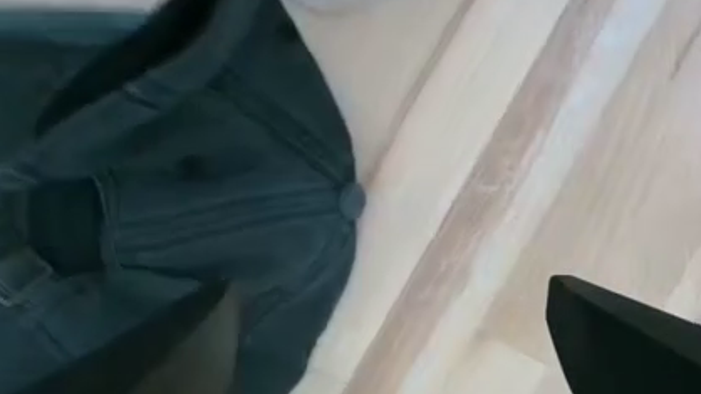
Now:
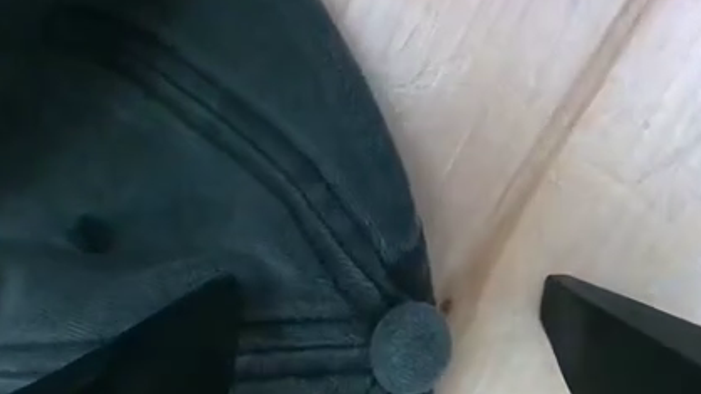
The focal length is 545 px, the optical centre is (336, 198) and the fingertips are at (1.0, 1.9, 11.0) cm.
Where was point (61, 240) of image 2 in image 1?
[171, 167]
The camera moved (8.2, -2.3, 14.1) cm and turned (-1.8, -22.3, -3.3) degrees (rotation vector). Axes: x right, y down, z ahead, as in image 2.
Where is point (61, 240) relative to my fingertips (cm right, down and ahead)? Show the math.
In image 1: (171, 167)
Lens distortion: small
Corrected for the turn = (171, 167) rotated by (1.8, 22.3, 3.3) degrees = (390, 148)
Shift in x = 390 - 61 = 329 px
Pixels from centre = 390 - 336 = 54 px
Depth = (focal length * move right - pixels from centre * move ahead) / shift = (545 * 8.2 - 54 * 14.1) / 329 = (4469 - 761.4) / 329 = 3707.6 / 329 = 11.3 cm
Right of the camera = (x - centre x) * depth / focal length = (61 - 336) * 11.3 / 545 = -5.7 cm
Down from the camera = (y - centre y) * depth / focal length = (240 - 198) * 11.3 / 545 = 0.9 cm
Offset = (right, down, depth) - fingertips = (-5.7, 0.9, 11.3) - (1.0, 1.9, 11.0) = (-6.7, -1.0, 0.3) cm
Between the fingers? no
